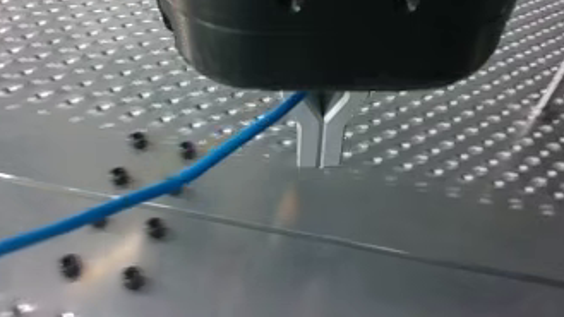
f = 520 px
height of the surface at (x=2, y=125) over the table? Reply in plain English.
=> It's 0.0 inches up.
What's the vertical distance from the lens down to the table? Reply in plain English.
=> It's 8.9 inches up.
